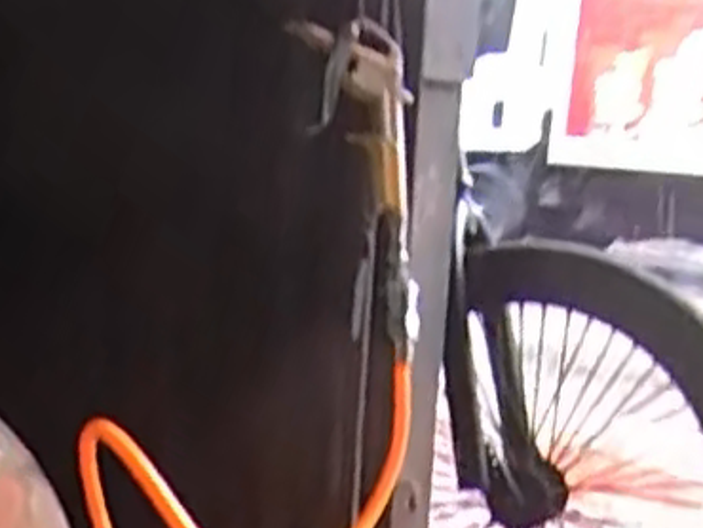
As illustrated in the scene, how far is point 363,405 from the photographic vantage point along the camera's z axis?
2.502 feet

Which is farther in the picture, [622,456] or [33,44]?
[622,456]

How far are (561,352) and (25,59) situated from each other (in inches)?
22.08

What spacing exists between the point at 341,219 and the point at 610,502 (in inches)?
18.82

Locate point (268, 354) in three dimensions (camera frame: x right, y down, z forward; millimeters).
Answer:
(-59, 65, 831)

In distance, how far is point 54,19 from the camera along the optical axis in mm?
880

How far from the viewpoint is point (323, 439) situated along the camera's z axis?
0.803 m

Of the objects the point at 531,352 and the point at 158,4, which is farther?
the point at 531,352

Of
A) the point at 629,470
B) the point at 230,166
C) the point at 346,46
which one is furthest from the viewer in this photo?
the point at 629,470

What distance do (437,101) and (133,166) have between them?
0.753 ft

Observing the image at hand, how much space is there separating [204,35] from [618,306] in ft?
1.548

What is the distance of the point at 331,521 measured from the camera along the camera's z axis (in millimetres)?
809

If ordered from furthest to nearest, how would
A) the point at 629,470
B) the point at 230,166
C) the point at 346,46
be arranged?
the point at 629,470
the point at 230,166
the point at 346,46

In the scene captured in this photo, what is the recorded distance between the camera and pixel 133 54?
2.784 ft

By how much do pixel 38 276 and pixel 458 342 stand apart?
371mm

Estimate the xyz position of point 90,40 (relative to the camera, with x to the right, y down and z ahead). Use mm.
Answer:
(-192, -164, 870)

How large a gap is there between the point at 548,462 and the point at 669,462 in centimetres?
11.5

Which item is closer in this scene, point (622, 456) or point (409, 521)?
point (409, 521)

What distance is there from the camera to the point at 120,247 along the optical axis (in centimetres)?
88.9

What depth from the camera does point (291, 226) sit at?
791 millimetres

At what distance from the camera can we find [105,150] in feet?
2.911

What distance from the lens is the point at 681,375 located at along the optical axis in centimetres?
106.2

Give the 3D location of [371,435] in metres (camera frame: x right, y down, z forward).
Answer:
(0.013, 0.112, 0.754)
